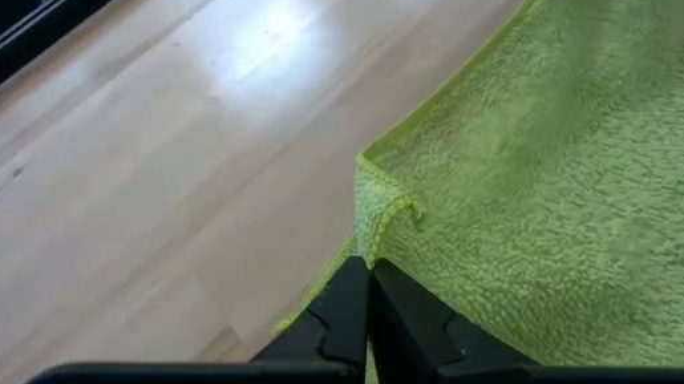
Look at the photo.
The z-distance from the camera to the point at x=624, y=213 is 15.6 centimeters.
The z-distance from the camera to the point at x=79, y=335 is 19.9 centimeters.
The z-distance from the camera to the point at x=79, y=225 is 23.5 centimeters.
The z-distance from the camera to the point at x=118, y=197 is 23.8 centimeters.
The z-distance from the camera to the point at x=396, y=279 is 9.0 centimeters.
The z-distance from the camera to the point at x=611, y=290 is 14.4 centimeters.
